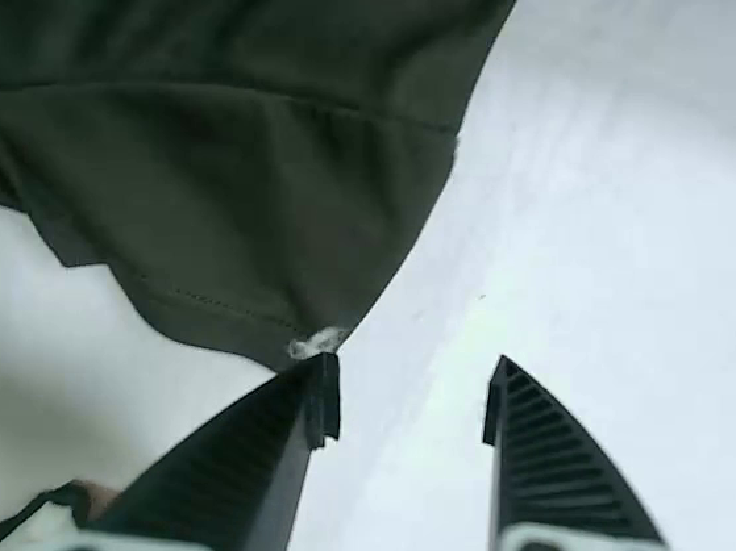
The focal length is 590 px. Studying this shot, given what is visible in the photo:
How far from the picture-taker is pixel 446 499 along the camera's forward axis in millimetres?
230

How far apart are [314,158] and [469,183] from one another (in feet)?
0.16

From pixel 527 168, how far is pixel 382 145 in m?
0.05

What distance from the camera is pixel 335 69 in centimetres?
17.7

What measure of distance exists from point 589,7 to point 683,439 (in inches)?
6.27

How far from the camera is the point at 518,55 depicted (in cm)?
17.8

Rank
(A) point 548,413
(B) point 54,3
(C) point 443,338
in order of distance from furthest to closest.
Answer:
(C) point 443,338 → (B) point 54,3 → (A) point 548,413

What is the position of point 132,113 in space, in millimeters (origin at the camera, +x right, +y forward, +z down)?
(-71, 181, -49)

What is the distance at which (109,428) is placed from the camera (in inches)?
8.52

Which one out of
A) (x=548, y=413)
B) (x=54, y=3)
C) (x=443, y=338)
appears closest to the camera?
(x=548, y=413)

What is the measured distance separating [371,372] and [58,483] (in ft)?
0.41

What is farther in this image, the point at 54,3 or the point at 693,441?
the point at 693,441

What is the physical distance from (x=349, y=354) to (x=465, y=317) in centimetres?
4.3

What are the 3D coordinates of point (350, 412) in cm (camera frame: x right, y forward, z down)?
(-0.6, 21.7, 5.0)

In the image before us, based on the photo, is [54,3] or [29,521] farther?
[29,521]

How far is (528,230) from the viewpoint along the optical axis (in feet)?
0.64

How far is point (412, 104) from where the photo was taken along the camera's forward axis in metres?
0.18

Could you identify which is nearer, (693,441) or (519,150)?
(519,150)

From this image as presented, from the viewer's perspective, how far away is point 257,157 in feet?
0.59

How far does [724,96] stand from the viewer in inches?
7.20

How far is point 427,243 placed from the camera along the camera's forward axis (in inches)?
7.76

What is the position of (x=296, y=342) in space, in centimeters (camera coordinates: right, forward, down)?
(-2.5, 20.6, 2.3)

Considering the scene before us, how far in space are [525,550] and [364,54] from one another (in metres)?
0.14
